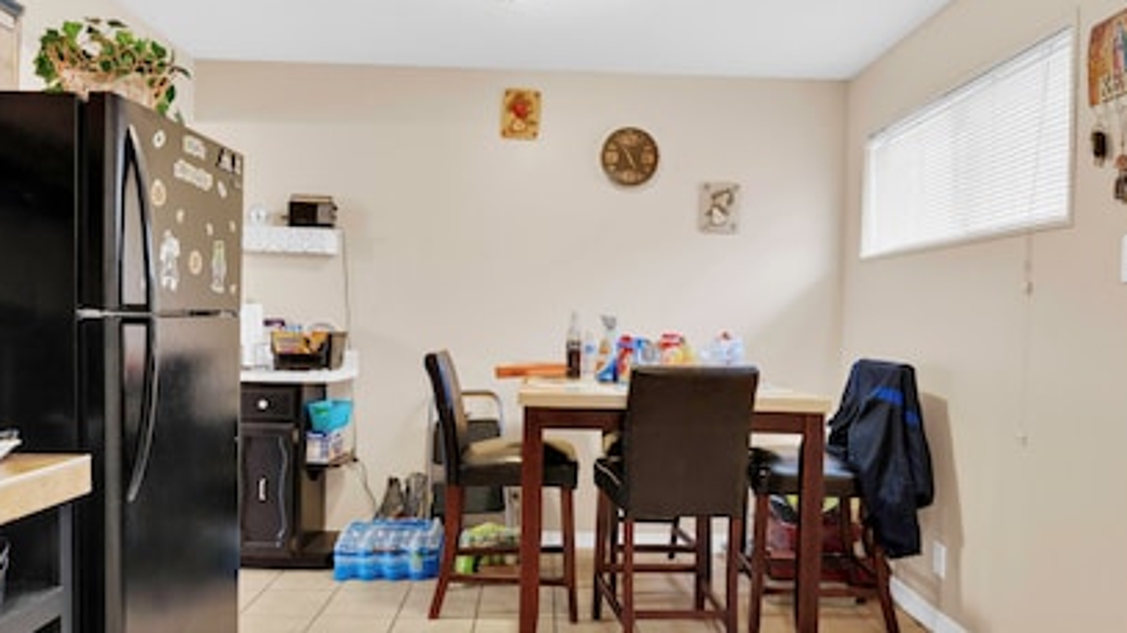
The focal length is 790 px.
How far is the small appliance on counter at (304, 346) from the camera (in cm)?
368.2
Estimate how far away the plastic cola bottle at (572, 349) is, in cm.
327.1
